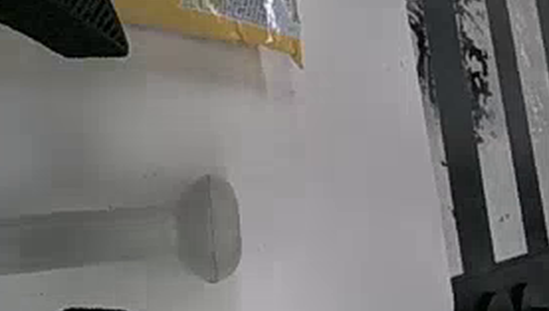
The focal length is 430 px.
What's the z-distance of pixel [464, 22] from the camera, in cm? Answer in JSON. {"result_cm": 236.4}
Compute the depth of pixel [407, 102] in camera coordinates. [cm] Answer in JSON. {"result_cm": 51.4}
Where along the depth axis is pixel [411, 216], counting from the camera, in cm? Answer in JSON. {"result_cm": 47.7}
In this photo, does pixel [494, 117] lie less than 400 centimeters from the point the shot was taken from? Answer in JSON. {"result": true}
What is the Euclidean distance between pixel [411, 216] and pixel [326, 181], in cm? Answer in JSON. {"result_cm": 13.5}
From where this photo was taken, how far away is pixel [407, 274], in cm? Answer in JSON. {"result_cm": 45.3}
